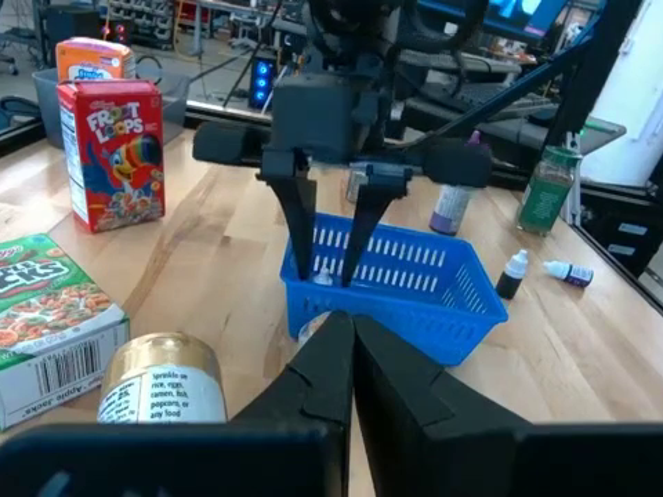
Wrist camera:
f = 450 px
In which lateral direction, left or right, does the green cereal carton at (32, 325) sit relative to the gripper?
Left.
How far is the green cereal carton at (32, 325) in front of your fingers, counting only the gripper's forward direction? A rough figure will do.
13 cm.
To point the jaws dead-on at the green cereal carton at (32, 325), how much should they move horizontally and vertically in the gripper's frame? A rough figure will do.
Left: 17 cm, down: 7 cm.
